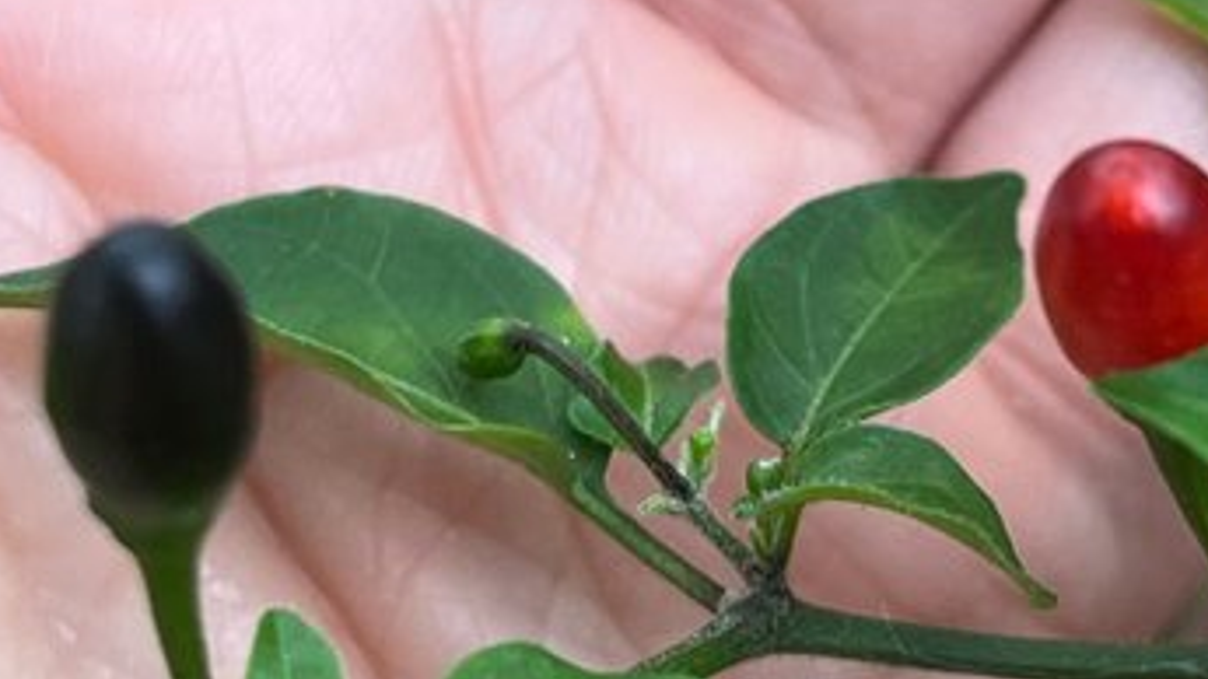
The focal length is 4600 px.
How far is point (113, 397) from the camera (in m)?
0.17
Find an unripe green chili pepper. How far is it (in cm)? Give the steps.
Pixel: (148, 379)
Edges: (141, 218), (162, 533)
Apparent size = sqrt((162 - 141)^2 + (533 - 218)^2) = 316 px
Physical size ≈ 1.2 cm
Depth = focal length * physical size / apparent size = 4600 * 1.2 / 316 = 17.5 cm
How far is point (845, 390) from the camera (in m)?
0.21
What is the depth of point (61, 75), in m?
0.26
